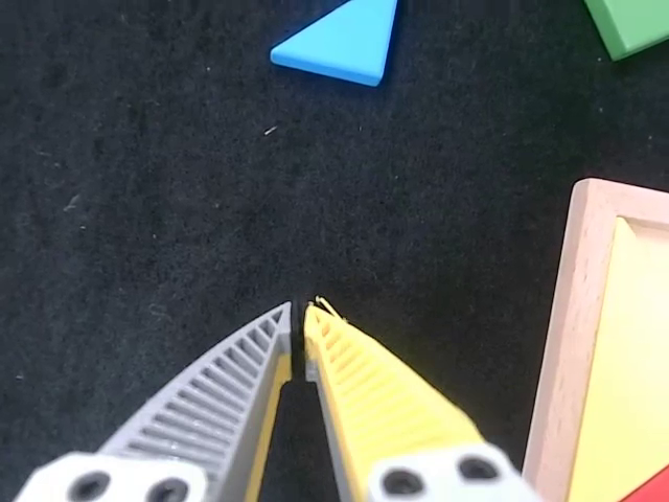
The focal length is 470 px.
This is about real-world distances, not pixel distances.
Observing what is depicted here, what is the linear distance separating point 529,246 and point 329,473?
90 millimetres

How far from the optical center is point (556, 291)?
14.4 cm

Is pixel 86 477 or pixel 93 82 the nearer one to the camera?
pixel 86 477

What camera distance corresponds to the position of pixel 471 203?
14.6 cm

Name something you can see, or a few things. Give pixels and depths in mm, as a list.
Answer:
- glossy blue triangle [345,43]: 140 mm

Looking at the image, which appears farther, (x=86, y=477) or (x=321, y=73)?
(x=321, y=73)

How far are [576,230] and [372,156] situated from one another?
6.4 centimetres

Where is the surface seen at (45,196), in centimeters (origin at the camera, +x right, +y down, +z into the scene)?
(-8.1, -1.4, 13.9)

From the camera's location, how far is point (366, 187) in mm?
144

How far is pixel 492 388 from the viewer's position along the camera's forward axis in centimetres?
14.3

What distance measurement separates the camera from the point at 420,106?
14.6 centimetres

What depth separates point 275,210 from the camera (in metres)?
0.142

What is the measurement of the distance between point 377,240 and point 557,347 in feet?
0.199

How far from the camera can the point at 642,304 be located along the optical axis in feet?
0.465

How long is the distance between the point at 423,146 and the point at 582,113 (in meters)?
0.051

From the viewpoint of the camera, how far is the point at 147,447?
0.081 meters

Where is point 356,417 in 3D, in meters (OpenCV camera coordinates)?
(0.006, 0.033, 0.090)
